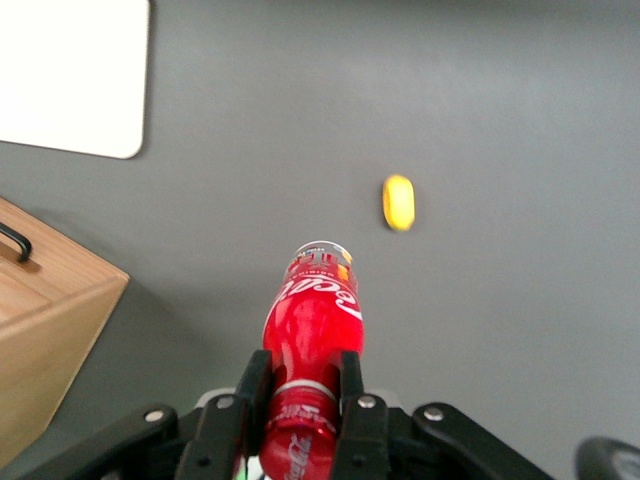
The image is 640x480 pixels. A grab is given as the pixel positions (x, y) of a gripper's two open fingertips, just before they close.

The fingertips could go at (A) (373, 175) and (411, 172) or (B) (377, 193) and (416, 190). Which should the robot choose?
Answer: B

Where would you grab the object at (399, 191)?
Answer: [[377, 202], [417, 201]]

